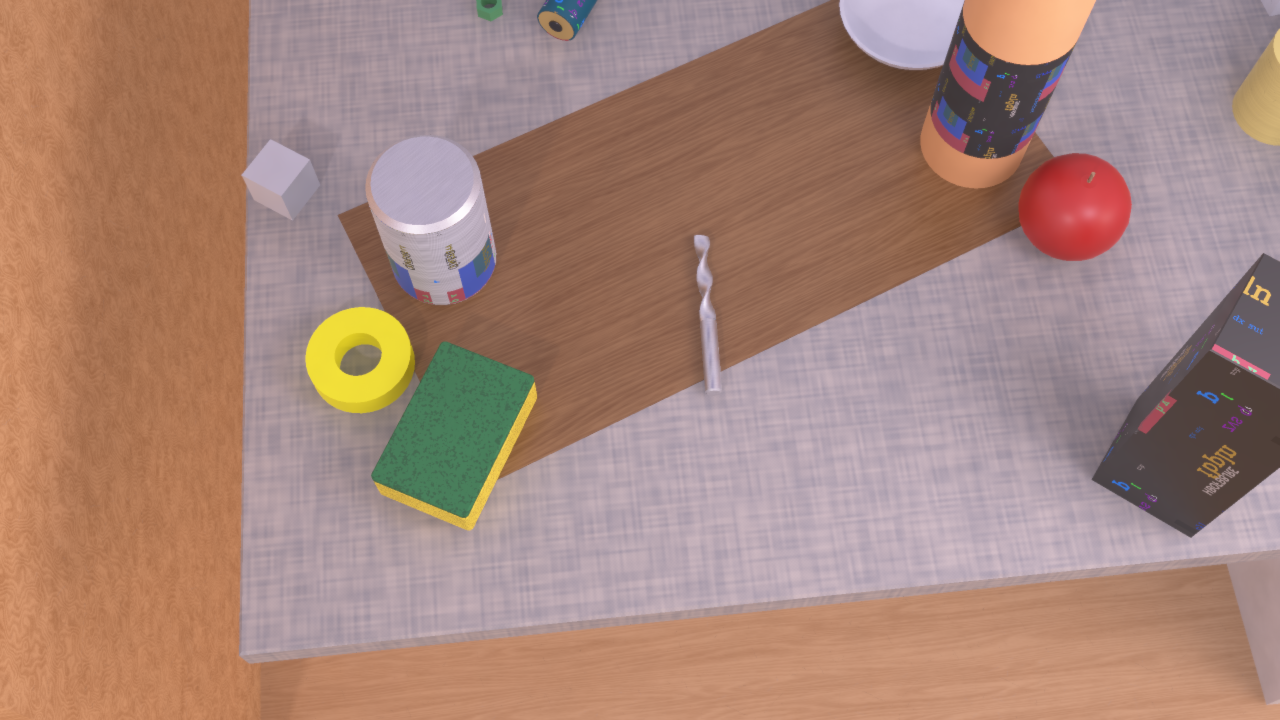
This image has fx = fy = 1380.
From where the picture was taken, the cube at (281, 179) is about 97.1 centimetres away.
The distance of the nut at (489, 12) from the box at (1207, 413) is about 59.9 centimetres.
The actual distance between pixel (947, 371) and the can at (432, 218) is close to 36.4 centimetres.
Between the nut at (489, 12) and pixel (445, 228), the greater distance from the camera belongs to the nut at (489, 12).
